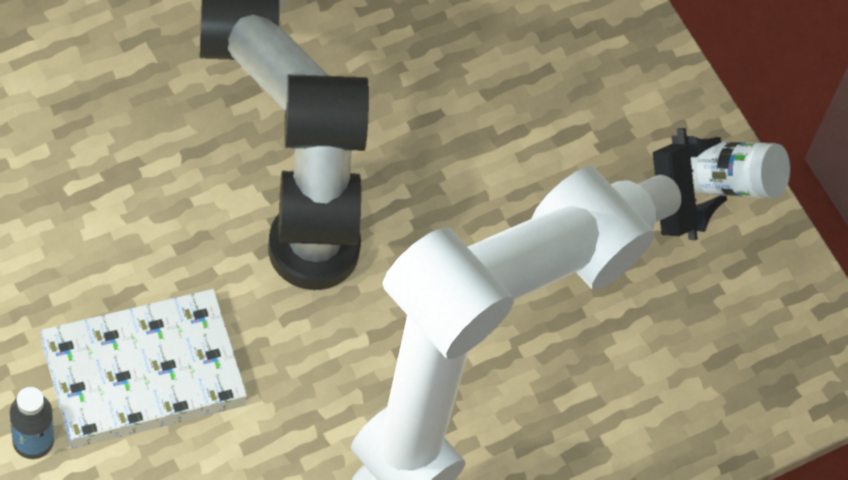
Please verify whether the lens is less than 1.3 metres from the bottle at (742, 170).
No
Depth reading at the book at (143, 368) (m)? Digits only.
3.25
What's the range from the camera to the spot at pixel (87, 416) (m)? Digits only.
3.22
